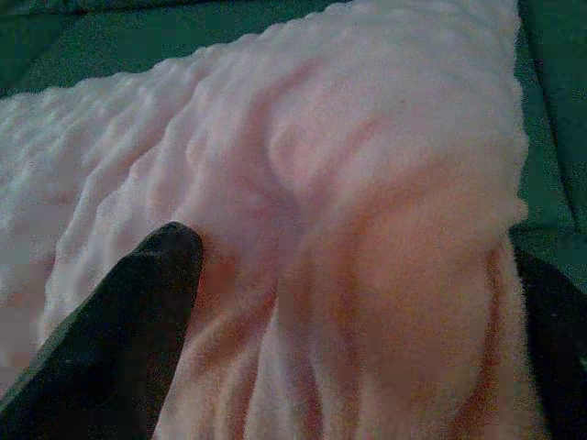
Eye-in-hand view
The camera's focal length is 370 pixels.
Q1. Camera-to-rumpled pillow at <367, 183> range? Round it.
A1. 0.08 metres.

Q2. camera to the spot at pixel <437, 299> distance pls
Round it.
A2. 0.07 metres or so.

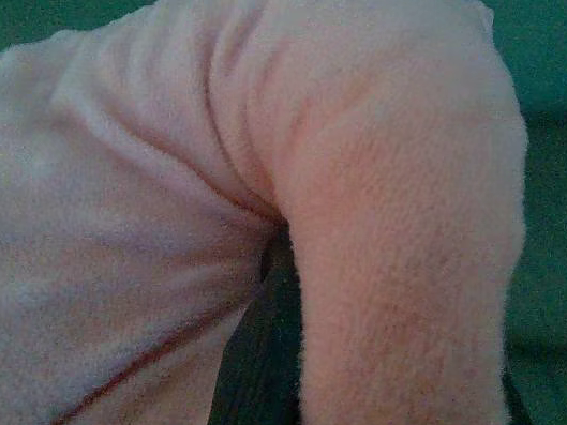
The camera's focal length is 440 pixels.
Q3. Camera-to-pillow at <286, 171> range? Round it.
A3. 0.07 metres.

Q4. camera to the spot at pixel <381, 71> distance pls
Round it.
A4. 0.06 metres or so.

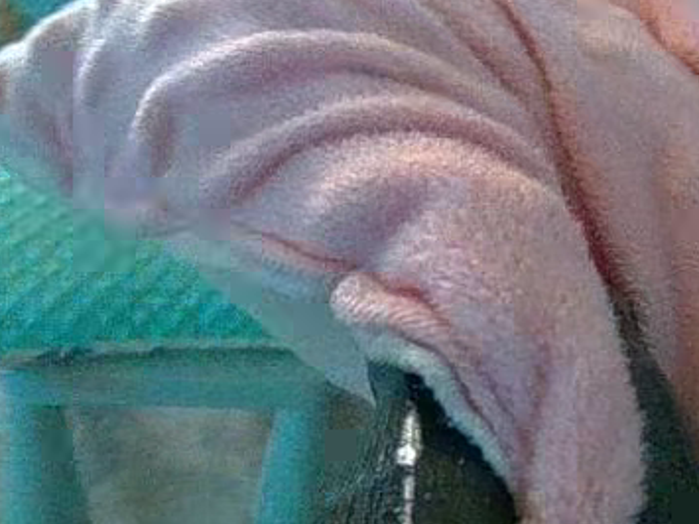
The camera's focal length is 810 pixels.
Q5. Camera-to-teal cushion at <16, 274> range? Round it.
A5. 0.69 metres.

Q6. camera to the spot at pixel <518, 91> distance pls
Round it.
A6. 0.11 metres or so.

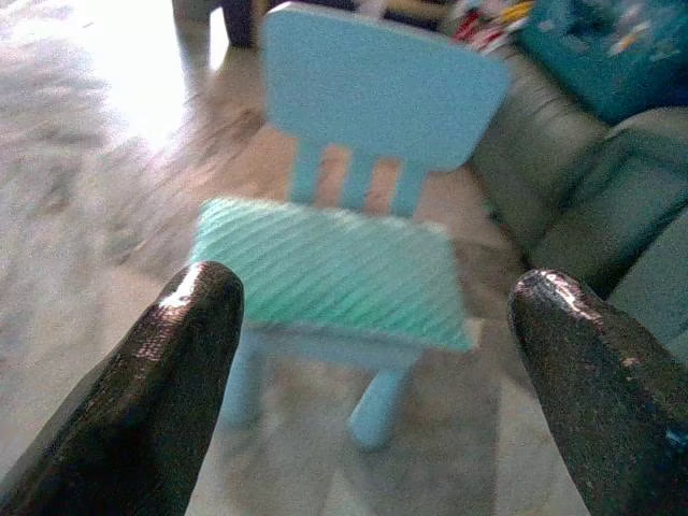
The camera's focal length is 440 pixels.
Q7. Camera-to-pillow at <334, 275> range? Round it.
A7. 0.64 metres.

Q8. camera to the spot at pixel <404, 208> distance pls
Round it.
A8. 0.79 metres or so.

